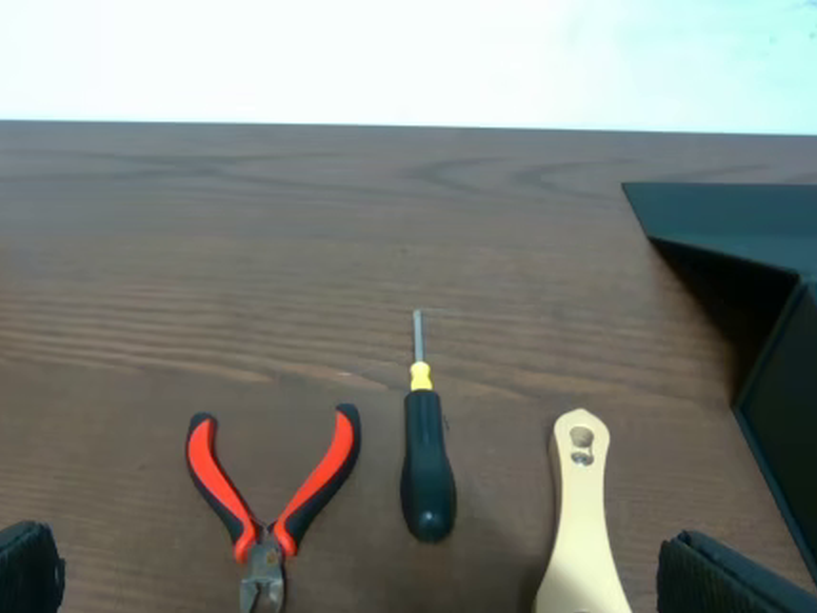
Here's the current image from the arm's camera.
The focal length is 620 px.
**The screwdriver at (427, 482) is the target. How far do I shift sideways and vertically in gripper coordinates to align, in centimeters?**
Shift 2.8 cm right and 9.8 cm down.

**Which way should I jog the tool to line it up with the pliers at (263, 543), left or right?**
Should be left.

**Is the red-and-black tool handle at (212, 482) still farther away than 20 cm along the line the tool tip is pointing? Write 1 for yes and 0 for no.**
0

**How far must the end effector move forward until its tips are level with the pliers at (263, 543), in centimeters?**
That'd be 12.3 cm.

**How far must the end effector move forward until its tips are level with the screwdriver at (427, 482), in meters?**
Around 0.141 m to go.

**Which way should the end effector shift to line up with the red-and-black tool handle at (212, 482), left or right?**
I'd say left.

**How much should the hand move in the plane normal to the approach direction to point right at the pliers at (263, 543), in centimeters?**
You'd move 4.0 cm left and 11.5 cm down.

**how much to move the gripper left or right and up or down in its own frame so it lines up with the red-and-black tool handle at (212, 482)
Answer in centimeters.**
Go 6.6 cm left and 10.5 cm down.

